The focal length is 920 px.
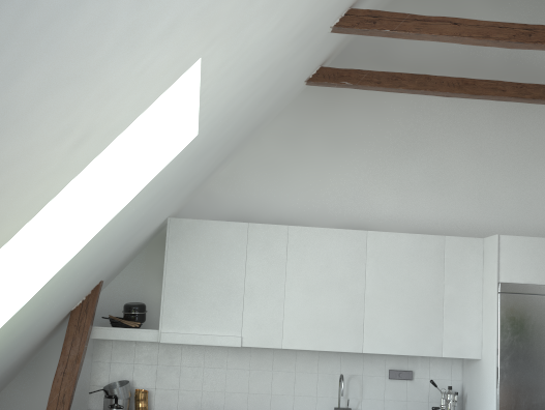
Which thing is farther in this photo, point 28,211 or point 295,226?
point 295,226

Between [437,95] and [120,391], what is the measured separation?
3.34 meters

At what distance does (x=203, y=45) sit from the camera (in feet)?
10.9

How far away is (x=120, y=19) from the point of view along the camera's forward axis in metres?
2.34

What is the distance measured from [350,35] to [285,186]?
4.29 ft

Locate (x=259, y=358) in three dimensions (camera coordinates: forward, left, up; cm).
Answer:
(719, 10, -119)

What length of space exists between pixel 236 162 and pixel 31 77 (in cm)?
523

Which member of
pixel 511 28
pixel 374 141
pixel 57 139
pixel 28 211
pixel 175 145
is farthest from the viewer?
pixel 374 141

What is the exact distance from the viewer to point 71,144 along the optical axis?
2.94 m

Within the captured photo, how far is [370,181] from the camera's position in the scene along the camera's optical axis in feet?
24.5

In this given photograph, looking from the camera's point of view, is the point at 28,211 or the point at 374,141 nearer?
the point at 28,211

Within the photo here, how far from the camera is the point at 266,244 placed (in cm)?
685

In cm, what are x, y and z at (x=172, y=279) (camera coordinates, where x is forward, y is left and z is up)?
(676, 73, -54)

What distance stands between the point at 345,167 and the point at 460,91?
3.60 feet

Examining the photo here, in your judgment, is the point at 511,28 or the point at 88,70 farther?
the point at 511,28

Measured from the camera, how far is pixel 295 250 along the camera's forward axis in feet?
22.5

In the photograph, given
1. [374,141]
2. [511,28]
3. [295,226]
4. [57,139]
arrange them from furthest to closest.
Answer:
[374,141], [295,226], [511,28], [57,139]

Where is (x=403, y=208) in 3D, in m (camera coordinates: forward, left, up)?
(7.45, -1.07, -0.03)

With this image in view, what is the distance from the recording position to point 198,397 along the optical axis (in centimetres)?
712

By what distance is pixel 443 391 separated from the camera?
7073 mm

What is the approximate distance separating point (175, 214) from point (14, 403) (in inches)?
72.4

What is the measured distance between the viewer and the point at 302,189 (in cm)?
740

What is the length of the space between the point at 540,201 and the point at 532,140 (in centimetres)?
52
